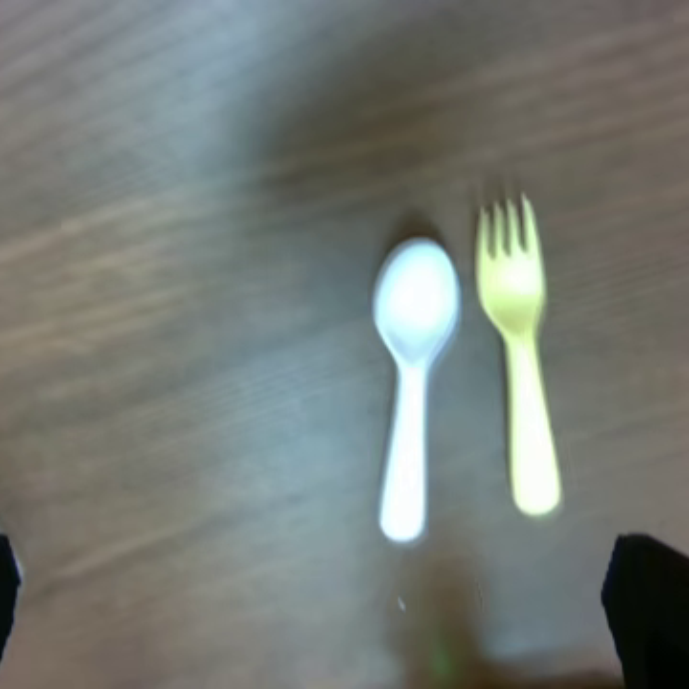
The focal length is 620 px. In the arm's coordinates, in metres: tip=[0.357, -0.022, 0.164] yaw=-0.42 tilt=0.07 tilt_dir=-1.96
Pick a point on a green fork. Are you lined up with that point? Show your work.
Green fork: pixel (508, 242)
Going straight down, the gripper lands at: (302, 223)
Gap right in the picture ≈ 0.080 m
Gap up in the picture ≈ -0.005 m
Picture right, in the arm's axes = (cos(yaw), sin(yaw)) = (cos(-0.42), sin(-0.42)) = (0.913, -0.408)
Picture up, in the arm's axes = (-sin(yaw), cos(yaw)) = (0.408, 0.913)
Move = gap right · picture right + gap up · picture up = 0.080 · (0.913, -0.408) + (-0.005) · (0.408, 0.913) = (0.071, -0.037) m
New position = tip + move = (0.357, -0.022) + (0.071, -0.037) = (0.428, -0.059) m
Length of the move = √(0.071² + (-0.037)²) = 0.080 m
Lined up (within 0.02 m)? 0.080 ≥ 0.02, so no
